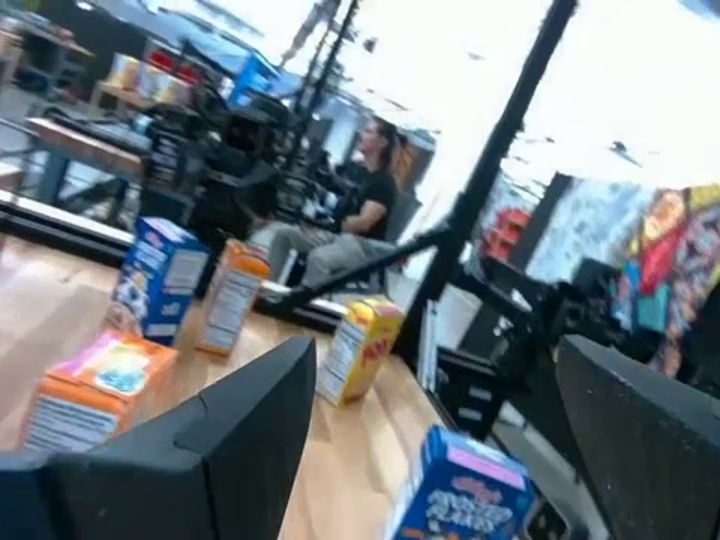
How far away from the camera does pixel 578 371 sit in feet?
0.307

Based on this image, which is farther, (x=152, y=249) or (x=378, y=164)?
(x=378, y=164)

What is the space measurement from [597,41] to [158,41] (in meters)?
3.526

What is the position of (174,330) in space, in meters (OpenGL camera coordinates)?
(-0.202, -0.067, -0.550)

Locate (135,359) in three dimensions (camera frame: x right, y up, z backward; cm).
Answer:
(-11.9, -4.8, -26.9)

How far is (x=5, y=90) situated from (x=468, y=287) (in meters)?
5.025

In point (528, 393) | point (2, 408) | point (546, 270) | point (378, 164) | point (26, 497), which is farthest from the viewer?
point (546, 270)

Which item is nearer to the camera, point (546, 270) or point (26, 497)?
point (26, 497)

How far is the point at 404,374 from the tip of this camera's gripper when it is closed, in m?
0.679

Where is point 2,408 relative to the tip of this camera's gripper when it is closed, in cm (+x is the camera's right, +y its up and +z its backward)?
(-28.0, -8.2, -26.5)

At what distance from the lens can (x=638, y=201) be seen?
9.108 feet

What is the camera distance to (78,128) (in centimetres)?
167.7

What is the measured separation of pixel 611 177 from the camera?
10.348ft

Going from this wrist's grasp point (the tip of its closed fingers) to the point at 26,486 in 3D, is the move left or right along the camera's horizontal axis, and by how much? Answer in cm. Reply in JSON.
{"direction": "left", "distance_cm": 4.3}

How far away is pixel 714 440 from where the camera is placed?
5.8 cm

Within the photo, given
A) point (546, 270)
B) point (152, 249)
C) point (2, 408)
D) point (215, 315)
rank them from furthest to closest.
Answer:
point (546, 270) → point (215, 315) → point (152, 249) → point (2, 408)

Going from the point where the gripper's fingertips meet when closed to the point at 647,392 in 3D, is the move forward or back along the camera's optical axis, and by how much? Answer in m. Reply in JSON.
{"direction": "back", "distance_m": 0.035}

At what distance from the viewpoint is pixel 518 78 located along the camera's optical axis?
0.740 metres

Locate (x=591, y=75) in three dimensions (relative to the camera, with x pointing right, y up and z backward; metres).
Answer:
(1.769, 1.485, -3.567)

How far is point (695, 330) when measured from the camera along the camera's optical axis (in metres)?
2.045

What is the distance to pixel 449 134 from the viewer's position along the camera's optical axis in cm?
400.5

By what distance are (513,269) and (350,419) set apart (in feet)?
1.835

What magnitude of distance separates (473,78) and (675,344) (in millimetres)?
2663

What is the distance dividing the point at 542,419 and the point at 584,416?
3014 mm

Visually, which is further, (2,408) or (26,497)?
(2,408)

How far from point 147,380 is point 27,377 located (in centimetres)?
23.2

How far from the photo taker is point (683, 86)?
10.518 feet
